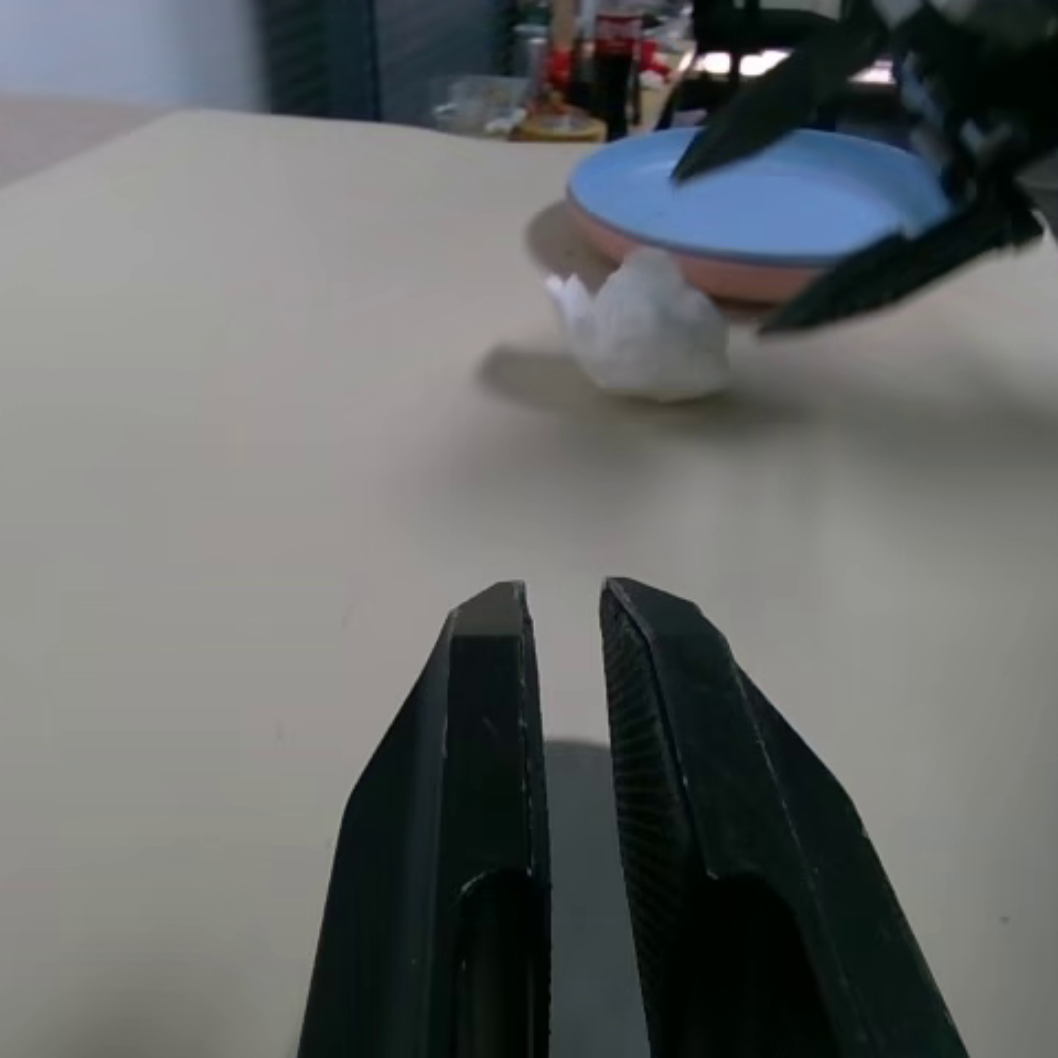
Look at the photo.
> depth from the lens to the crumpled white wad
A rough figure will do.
294 mm.
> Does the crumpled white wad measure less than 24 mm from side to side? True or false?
False.
